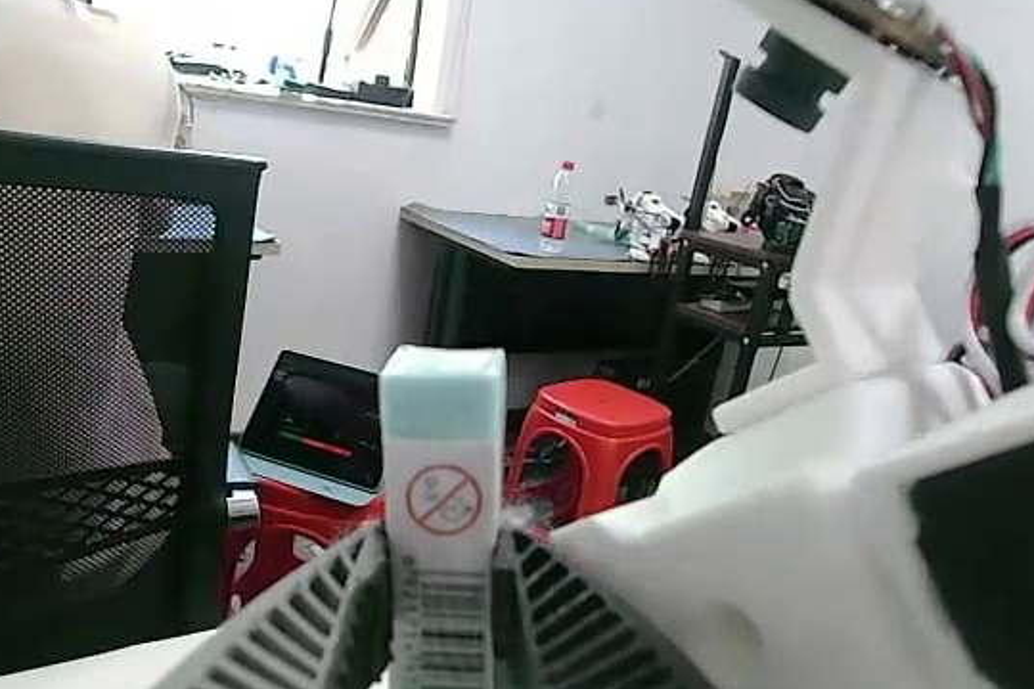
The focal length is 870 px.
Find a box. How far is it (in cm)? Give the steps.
Location: (443, 626)
Endpoints: (391, 555), (493, 555)
Span in the image = 493 - 391 = 102 px
Actual span: about 1.5 cm
Depth = focal length * actual span / span in the image = 870 * 1.5 / 102 = 12.8 cm
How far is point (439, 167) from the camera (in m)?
2.561
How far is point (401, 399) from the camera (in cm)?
12.2
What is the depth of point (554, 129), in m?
2.710
